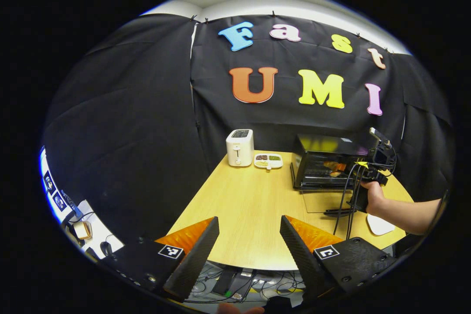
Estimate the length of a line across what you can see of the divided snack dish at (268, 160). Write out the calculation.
Real size: about 15.1 cm
Edges: (254, 161), (282, 161)
Apparent size = 282 - 254 = 28 px
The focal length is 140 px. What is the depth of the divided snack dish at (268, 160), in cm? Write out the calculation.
Depth = focal length * real size / apparent size = 140 * 15.1 / 28 = 75.5 cm
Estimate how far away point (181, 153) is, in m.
0.764
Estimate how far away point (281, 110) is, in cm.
80.0
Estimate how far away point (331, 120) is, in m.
0.781
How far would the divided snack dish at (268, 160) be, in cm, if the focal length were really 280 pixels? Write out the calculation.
Depth = focal length * real size / apparent size = 280 * 15.1 / 28 = 151.0 cm
